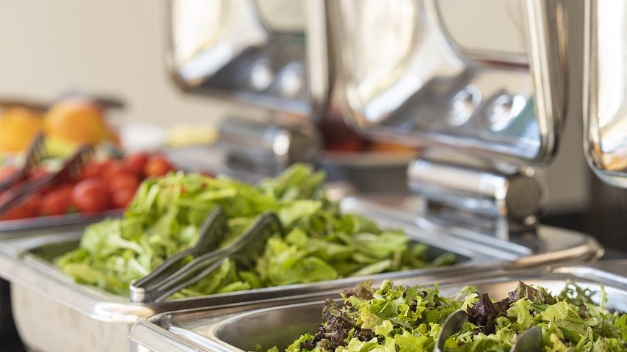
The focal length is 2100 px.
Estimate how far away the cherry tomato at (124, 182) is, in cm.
197.3
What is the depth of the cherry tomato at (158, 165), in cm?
202.4
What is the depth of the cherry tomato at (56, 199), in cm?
193.7
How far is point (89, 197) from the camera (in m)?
1.943
